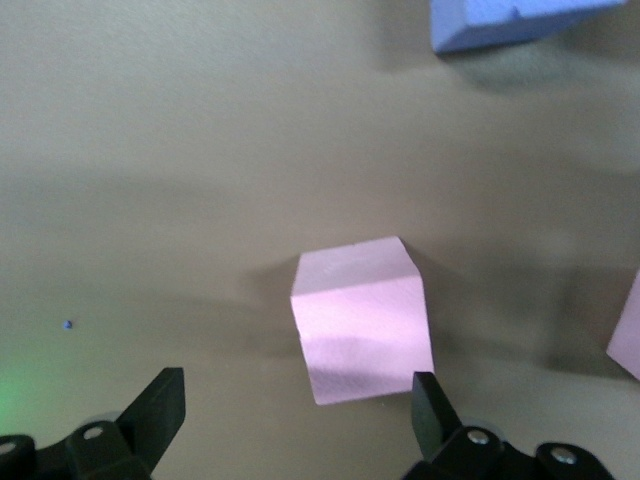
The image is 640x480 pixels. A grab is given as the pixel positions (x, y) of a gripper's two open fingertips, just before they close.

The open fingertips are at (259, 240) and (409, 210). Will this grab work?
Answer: No

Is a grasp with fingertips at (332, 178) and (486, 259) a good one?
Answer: No

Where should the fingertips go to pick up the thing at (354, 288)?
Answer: [[286, 327], [437, 301]]

